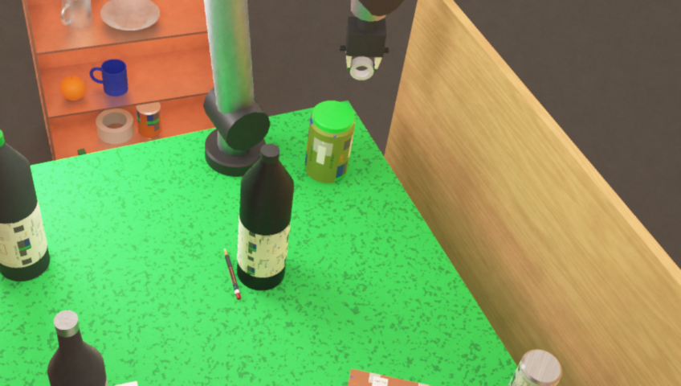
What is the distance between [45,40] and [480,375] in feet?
4.889

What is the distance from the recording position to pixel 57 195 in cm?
161.7

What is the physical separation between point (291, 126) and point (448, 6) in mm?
418

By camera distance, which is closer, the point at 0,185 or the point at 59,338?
the point at 59,338

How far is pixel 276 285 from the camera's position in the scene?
1.531 metres

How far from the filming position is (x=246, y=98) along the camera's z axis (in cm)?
159.2

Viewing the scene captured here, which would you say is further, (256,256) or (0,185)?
(256,256)

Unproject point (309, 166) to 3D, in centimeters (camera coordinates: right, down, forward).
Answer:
(-6.2, -5.4, 170.2)

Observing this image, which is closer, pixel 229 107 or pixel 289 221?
pixel 289 221

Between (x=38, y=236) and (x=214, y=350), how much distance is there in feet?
1.163

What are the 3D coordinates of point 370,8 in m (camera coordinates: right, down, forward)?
(0.056, -0.340, 1.561)

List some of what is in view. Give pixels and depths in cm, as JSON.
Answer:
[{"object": "pencil", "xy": [232, 276], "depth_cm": 152.7}]

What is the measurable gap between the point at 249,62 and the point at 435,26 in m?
0.428

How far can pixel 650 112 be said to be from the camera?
3085 millimetres

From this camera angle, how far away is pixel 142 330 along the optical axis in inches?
56.63

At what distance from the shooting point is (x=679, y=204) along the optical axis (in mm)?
2776

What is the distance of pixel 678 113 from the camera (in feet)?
10.174

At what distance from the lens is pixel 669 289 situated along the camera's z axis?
1277 mm
